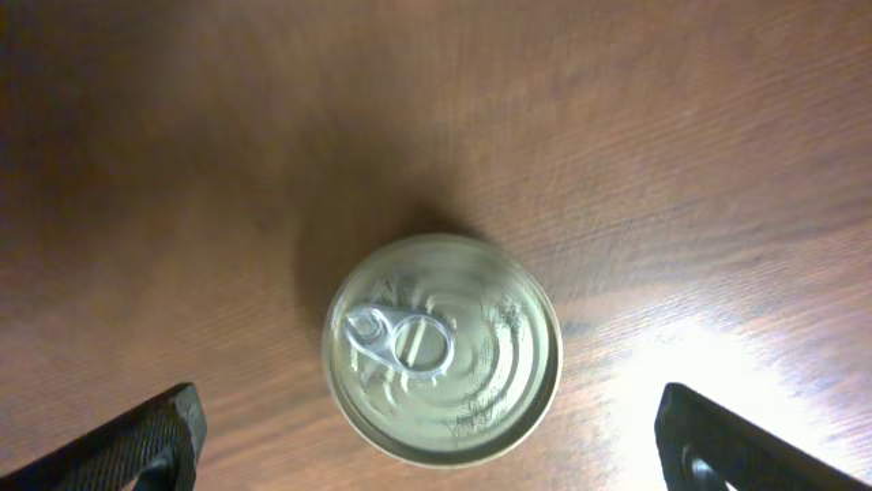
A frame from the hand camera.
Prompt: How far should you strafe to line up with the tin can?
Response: Right 0.4 cm.

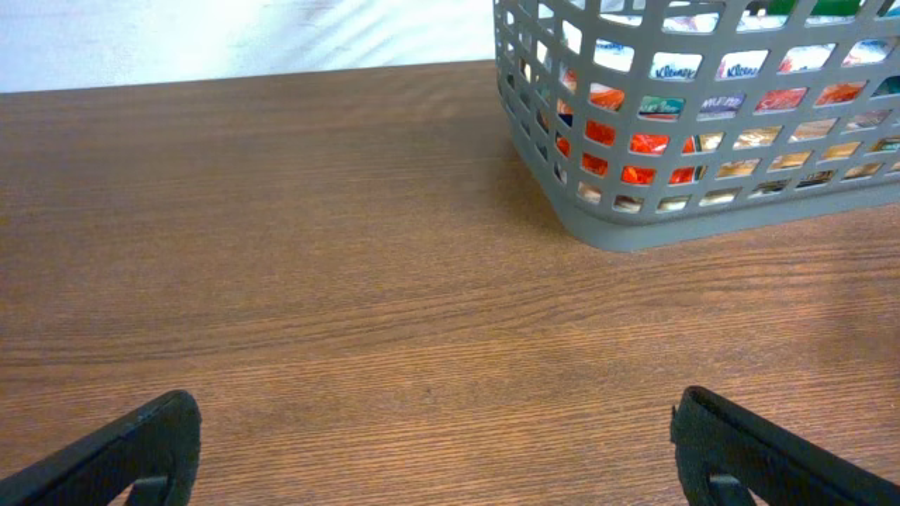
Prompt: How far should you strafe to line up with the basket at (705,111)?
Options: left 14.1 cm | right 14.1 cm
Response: right 14.1 cm

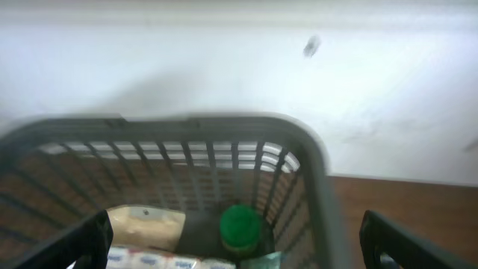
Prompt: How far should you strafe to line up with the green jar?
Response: Right 0.4 cm.

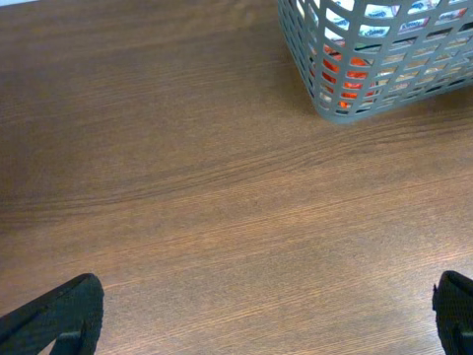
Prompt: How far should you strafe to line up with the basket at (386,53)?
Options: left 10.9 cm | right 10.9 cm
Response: right 10.9 cm

